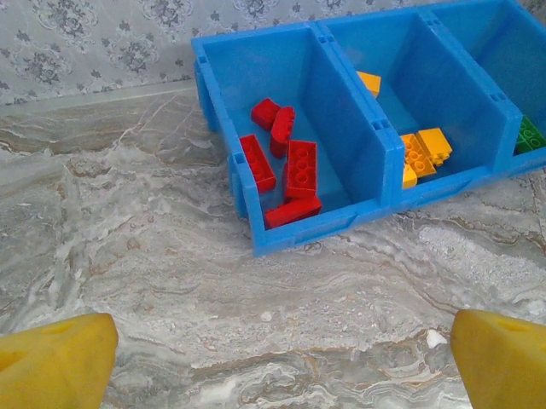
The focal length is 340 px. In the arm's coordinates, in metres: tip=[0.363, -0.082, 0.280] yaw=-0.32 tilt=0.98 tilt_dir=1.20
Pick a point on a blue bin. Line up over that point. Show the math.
Blue bin: at (459, 66)
Where the gripper would land: (258, 379)
Offset right in the picture ≈ 0.224 m
Offset up in the picture ≈ 0.327 m
Picture right, in the arm's axes = (cos(yaw), sin(yaw)) = (cos(-0.32), sin(-0.32)) = (0.949, -0.315)
Picture up, in the arm's axes = (-sin(yaw), cos(yaw)) = (0.315, 0.949)
Move = offset right · picture right + offset up · picture up = 0.224 · (0.949, -0.315) + 0.327 · (0.315, 0.949) = (0.316, 0.240) m
Goal = tip + move = (0.363, -0.082) + (0.316, 0.240) = (0.679, 0.158) m
Distance to move = √(0.316² + 0.240²) = 0.397 m
Lined up before moving (within 0.02 m)? 0.397 ≥ 0.02, so no
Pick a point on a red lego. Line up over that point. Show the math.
Red lego: at (264, 176)
Where the gripper would land: (258, 379)
Offset right in the picture ≈ -0.002 m
Offset up in the picture ≈ 0.205 m
Picture right, in the arm's axes = (cos(yaw), sin(yaw)) = (cos(-0.32), sin(-0.32)) = (0.949, -0.315)
Picture up, in the arm's axes = (-sin(yaw), cos(yaw)) = (0.315, 0.949)
Move = offset right · picture right + offset up · picture up = -0.002 · (0.949, -0.315) + 0.205 · (0.315, 0.949) = (0.063, 0.195) m
Goal = tip + move = (0.363, -0.082) + (0.063, 0.195) = (0.426, 0.113) m
Distance to move = √(0.063² + 0.195²) = 0.205 m
Lined up before moving (within 0.02 m)? 0.205 ≥ 0.02, so no
